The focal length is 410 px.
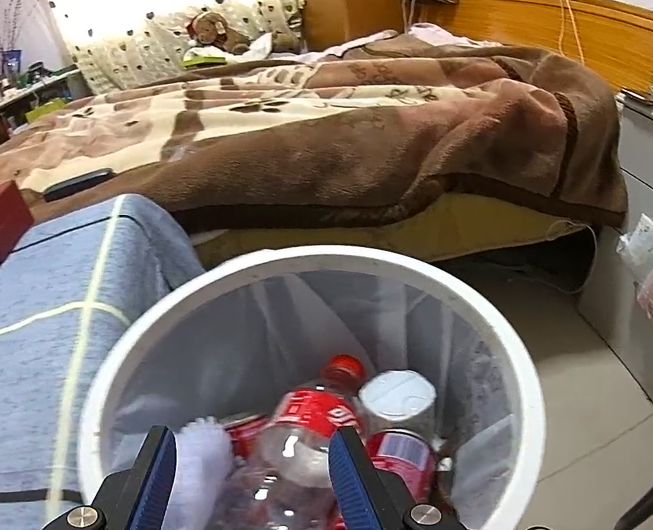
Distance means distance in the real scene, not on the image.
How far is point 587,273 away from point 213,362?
0.960 m

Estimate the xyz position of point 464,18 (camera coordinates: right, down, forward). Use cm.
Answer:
(64.9, -109.8, 150.4)

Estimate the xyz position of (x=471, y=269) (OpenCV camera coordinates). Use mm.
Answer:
(399, 2, 1084)

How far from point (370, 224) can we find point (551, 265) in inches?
25.48

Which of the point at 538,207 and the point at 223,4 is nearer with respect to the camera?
the point at 538,207

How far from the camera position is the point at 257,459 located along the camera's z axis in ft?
0.690

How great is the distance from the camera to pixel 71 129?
1059 mm

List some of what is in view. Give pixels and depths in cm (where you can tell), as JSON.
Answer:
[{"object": "white round bin", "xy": [521, 375], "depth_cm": 18.4}, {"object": "grey cabinet", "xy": [622, 315]}]

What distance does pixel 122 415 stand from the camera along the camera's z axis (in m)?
0.194

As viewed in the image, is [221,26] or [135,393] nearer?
[135,393]

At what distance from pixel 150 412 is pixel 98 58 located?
2.612 meters

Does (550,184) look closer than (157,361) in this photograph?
No

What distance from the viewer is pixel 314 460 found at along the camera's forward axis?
0.666ft

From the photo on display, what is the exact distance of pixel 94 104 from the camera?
55.36 inches

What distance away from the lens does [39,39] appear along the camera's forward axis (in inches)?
72.73

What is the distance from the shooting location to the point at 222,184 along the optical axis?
59.0cm

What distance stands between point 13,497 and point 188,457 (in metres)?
0.099

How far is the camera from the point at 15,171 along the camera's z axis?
0.784 m
